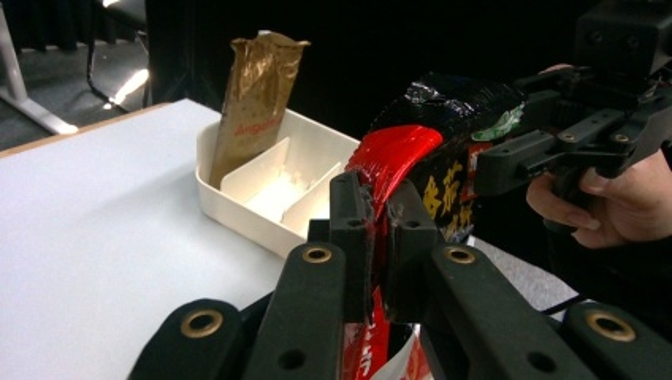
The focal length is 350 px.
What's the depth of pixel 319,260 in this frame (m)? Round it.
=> 0.07m
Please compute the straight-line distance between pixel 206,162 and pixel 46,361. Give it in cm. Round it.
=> 20cm
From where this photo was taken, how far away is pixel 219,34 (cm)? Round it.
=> 124cm
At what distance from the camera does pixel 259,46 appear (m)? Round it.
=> 0.31m
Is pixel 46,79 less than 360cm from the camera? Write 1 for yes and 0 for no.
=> 1
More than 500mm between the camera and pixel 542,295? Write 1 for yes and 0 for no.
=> 1
